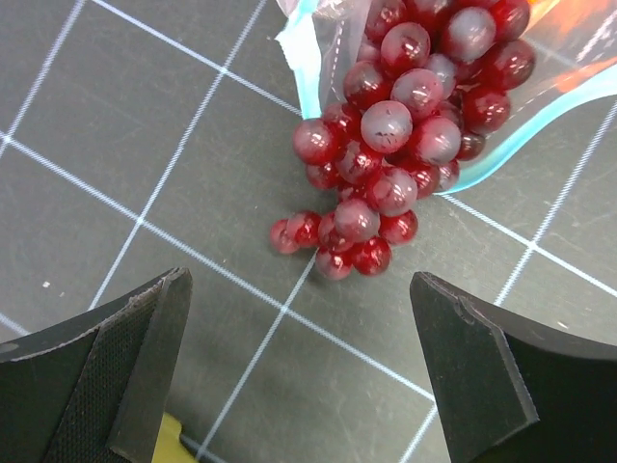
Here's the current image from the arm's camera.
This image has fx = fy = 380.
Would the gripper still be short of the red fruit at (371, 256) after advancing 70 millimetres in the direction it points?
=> No.
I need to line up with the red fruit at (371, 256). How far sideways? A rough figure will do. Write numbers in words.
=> Right: thirty-four millimetres.
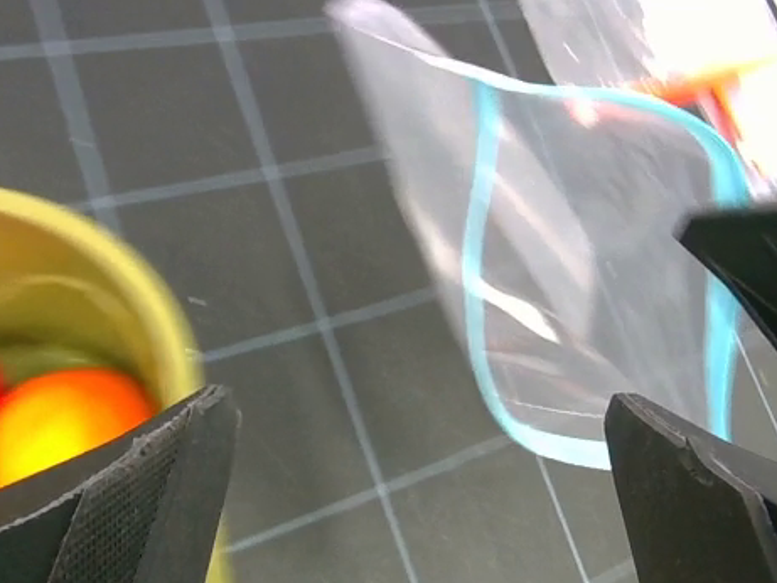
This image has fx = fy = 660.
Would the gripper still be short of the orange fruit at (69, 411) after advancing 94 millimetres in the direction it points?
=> No.
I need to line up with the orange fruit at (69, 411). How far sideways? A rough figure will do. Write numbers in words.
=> Left: one hundred forty-four millimetres.
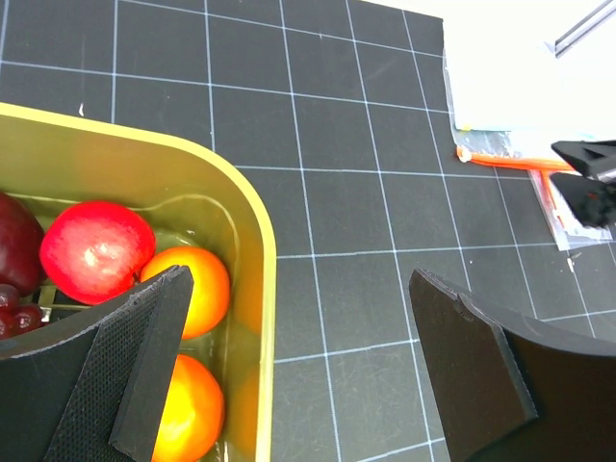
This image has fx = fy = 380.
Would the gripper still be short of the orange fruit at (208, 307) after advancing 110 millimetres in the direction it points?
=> No.
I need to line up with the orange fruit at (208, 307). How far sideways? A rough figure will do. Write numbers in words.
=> Left: seventy-one millimetres.
